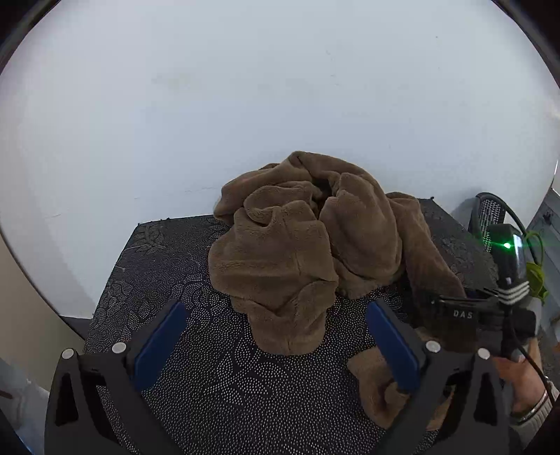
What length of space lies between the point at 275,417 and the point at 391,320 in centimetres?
14.7

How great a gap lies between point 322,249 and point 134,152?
14.06 inches

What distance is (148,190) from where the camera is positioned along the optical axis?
35.9 centimetres

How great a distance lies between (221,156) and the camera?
34.4 cm

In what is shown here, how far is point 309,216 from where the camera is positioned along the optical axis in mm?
221

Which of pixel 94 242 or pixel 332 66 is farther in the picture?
pixel 94 242

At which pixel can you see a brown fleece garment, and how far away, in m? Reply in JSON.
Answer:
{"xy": [298, 245], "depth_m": 0.209}

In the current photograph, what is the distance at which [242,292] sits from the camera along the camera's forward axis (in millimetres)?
216

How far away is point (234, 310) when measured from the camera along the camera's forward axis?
9.56 inches

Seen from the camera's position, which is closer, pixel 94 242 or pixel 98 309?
pixel 98 309

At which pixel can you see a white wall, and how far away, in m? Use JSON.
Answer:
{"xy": [245, 88], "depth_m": 0.274}

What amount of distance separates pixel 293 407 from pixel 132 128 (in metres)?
0.452

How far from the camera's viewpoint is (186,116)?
0.288 m

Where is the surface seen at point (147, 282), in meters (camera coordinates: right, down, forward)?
(-0.187, 0.063, 0.270)

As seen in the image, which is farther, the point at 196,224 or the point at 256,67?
the point at 196,224

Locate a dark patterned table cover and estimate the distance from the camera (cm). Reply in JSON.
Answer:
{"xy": [168, 266], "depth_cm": 29.8}

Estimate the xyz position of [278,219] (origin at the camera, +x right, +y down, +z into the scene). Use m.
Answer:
(0.002, -0.019, 0.217)

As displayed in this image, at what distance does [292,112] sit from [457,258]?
398 millimetres

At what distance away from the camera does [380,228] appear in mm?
213

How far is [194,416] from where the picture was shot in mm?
139
